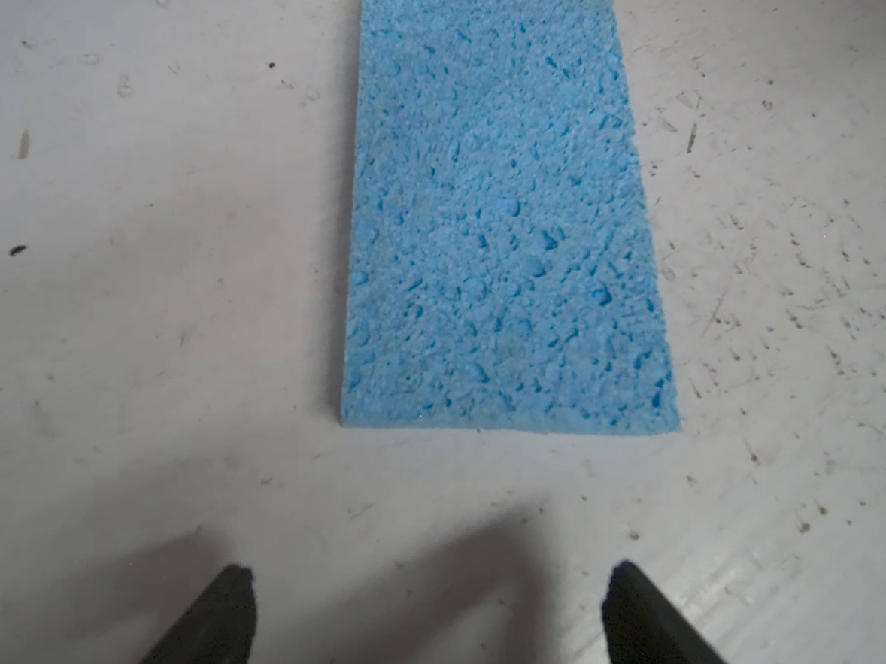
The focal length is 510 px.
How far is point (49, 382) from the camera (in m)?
0.115
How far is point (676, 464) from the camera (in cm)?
12.4
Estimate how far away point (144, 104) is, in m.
0.140
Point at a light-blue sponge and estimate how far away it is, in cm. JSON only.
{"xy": [507, 318], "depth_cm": 11.8}
